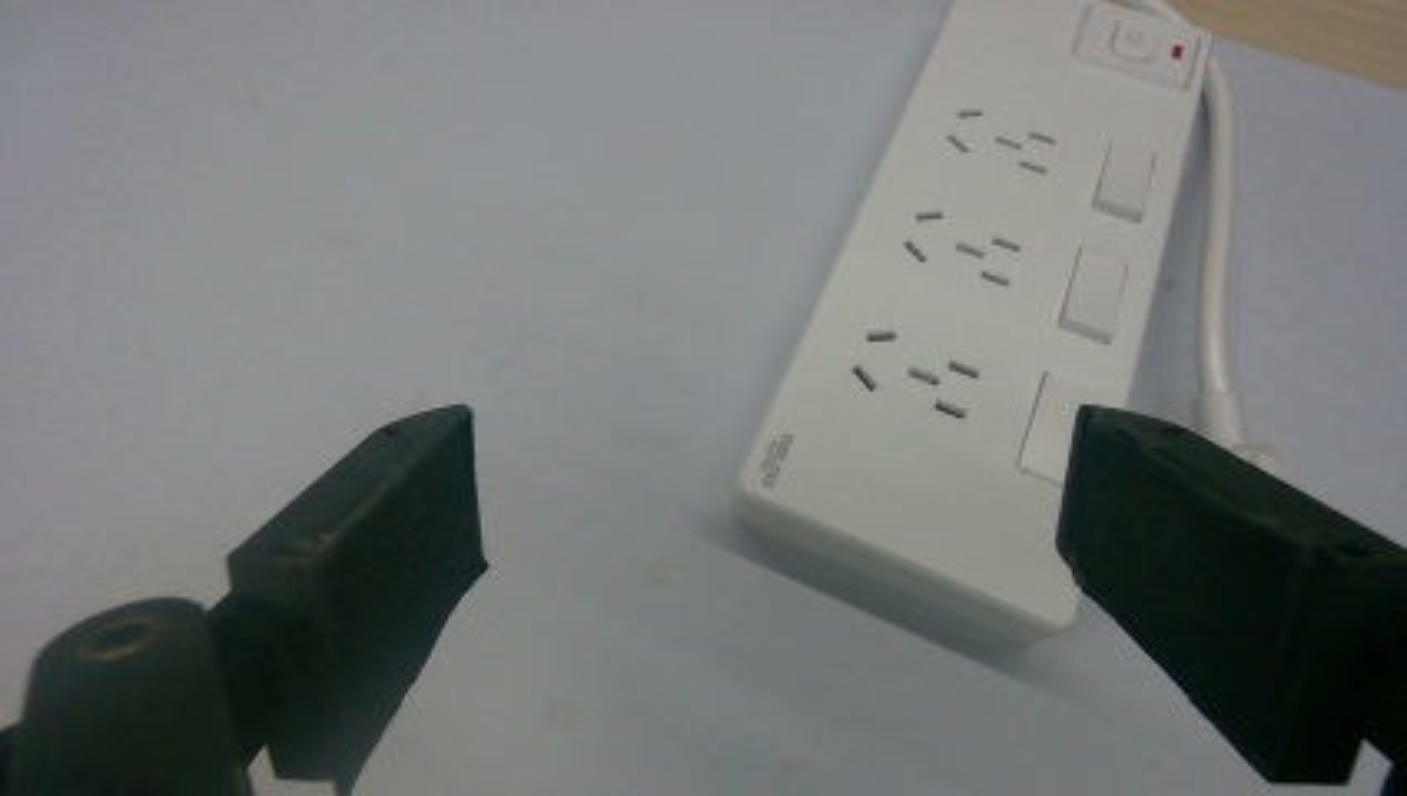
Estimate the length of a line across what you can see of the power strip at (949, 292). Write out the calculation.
True span: about 8.4 cm
Edges: (837, 265), (1140, 340)
Span in the image = sqrt((1140 - 837)^2 + (340 - 265)^2) = 312 px
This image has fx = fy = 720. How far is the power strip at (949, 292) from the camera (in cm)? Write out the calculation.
Depth = focal length * true span / span in the image = 720 * 8.4 / 312 = 19.4 cm
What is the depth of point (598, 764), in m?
0.176
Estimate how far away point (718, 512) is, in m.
0.202
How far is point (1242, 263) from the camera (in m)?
0.233
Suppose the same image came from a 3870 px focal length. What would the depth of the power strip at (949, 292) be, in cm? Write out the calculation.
Depth = focal length * true span / span in the image = 3870 * 8.4 / 312 = 104.2 cm
